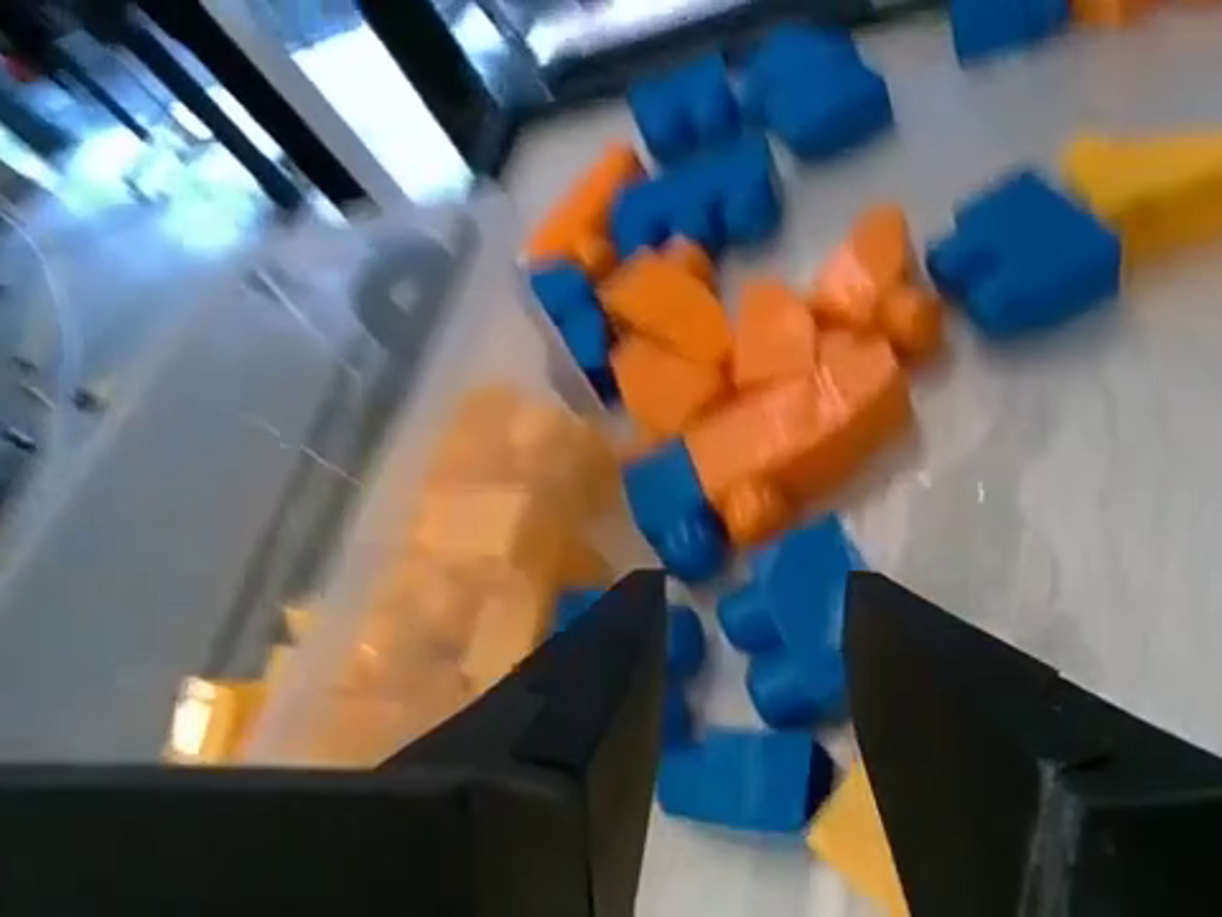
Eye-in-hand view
Q1. If a tape measure were stretched from the orange block at x=775, y=342 to the yellow block at x=1164, y=187, which way would it unroll in the image, left or right?
A1. Right.

Q2. Suppose the robot is aiming for the yellow block at x=1164, y=187 but is positioned above the orange block at x=775, y=342 by mistake. To fix this, should it move right or left?
A2. Right.

Q3. A hand reaching in from which edge of the photo is more likely to knock the blue block at x=1022, y=266, right or left?
A3. Right.

